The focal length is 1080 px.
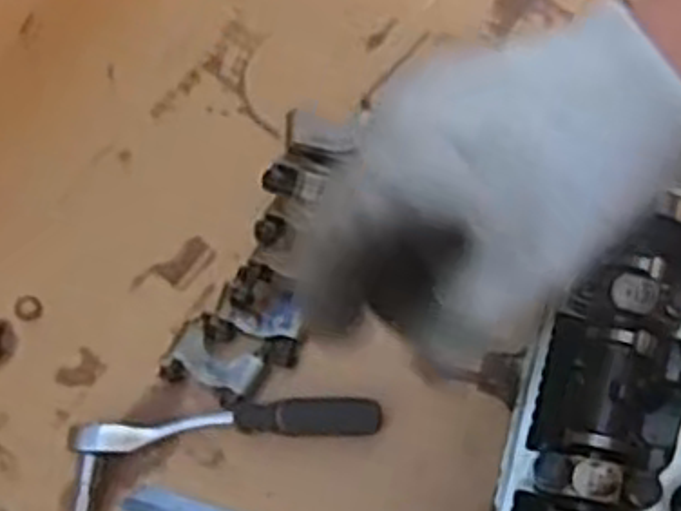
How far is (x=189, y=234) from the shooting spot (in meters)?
0.622

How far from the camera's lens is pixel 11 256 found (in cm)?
64.6

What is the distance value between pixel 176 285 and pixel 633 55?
13.57 inches

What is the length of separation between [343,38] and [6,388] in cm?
26.1

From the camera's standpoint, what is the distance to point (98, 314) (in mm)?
617

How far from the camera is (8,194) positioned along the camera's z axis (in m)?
0.659

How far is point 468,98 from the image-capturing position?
339mm

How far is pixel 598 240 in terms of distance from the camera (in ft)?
1.099

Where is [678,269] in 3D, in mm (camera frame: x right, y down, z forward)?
(159, 6, 495)

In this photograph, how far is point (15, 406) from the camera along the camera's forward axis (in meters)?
0.610

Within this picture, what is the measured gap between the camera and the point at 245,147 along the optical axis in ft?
2.068

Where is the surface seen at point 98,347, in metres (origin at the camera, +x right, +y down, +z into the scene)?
(-0.122, 0.049, 0.611)

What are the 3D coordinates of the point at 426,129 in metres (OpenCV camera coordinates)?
(0.027, -0.039, 0.338)

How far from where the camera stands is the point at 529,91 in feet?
1.096

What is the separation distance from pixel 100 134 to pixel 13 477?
7.47 inches
